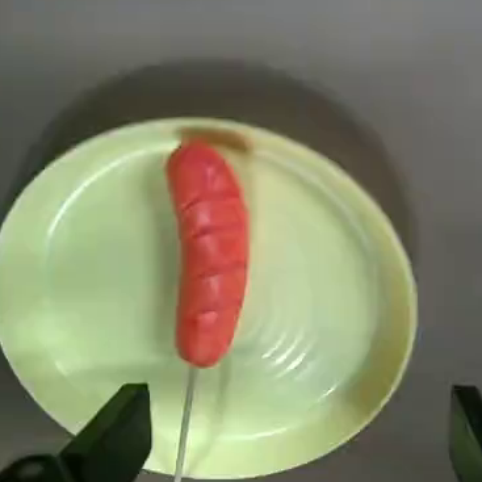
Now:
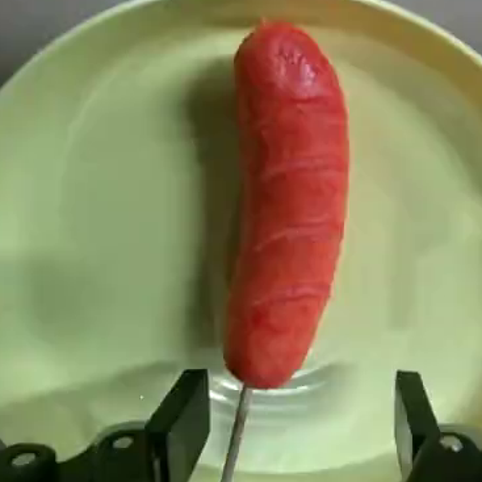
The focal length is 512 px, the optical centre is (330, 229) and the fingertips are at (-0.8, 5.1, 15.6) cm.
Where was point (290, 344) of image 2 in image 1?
[216, 340]
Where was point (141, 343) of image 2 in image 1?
[125, 341]
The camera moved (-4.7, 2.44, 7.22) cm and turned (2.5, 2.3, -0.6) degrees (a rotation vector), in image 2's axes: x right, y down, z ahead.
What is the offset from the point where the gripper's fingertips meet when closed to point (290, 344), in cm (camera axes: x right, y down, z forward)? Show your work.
Match in image 1: (216, 340)
Lens distortion: small
Without the rotation = (216, 340) rotated by (-2.5, -2.3, 0.6) degrees = (192, 364)
Shift in x = 192 - 290 = -98 px
Pixels from centre = 192 - 330 = -138 px
Depth = (focal length * move right - pixels from centre * move ahead) / shift = (512 * (-4.7) - (-138) * 7.22) / (-98) = (-2406.4 - (-996.36)) / (-98) = -1410.04 / (-98) = 14.4 cm
Right of the camera = (x - centre x) * depth / focal length = (290 - 330) * 14.4 / 512 = -1.1 cm
Down from the camera = (y - centre y) * depth / focal length = (344 - 229) * 14.4 / 512 = 3.2 cm
From the fingertips = (right, down, depth) - fingertips = (-1.1, 3.2, 14.4) - (-0.8, 5.1, 15.6) = (-0.3, -1.9, -1.2) cm
If I closed now, would that point be between the fingertips? no
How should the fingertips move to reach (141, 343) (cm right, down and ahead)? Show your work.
Match in image 1: (125, 341)
Lens distortion: small
Without the rotation = (125, 341) rotated by (-2.5, -2.3, 0.6) degrees = (97, 364)
Shift in x = 97 - 141 = -44 px
Pixels from centre = 97 - 330 = -233 px
Depth = (focal length * move right - pixels from centre * move ahead) / shift = (512 * (-4.7) - (-233) * 7.22) / (-44) = (-2406.4 - (-1682.26)) / (-44) = -724.14 / (-44) = 16.5 cm
Right of the camera = (x - centre x) * depth / focal length = (141 - 330) * 16.5 / 512 = -6.1 cm
Down from the camera = (y - centre y) * depth / focal length = (343 - 229) * 16.5 / 512 = 3.7 cm
From the fingertips = (right, down, depth) - fingertips = (-6.1, 3.7, 16.5) - (-0.8, 5.1, 15.6) = (-5.3, -1.4, 0.9) cm
If I closed now, would that point be between the fingertips? no
